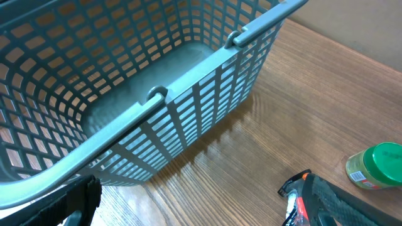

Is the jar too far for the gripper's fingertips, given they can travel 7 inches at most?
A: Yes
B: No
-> A
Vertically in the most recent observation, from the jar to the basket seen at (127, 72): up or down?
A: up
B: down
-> A
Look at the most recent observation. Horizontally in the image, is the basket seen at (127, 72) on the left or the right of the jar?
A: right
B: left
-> B
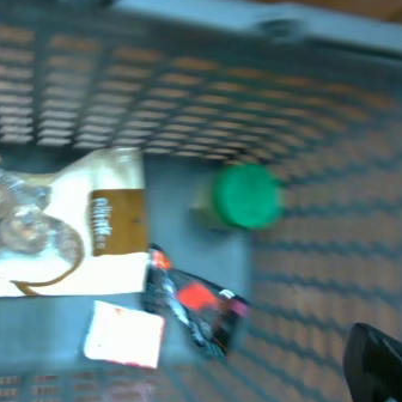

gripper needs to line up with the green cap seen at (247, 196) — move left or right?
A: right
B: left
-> A
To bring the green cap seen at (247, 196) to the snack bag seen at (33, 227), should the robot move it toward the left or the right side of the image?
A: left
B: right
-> A
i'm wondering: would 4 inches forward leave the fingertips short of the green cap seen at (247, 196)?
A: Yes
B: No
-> A
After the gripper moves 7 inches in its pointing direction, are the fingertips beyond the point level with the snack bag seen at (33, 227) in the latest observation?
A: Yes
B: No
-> B
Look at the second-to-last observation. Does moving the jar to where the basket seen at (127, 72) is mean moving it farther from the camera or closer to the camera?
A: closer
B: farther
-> B
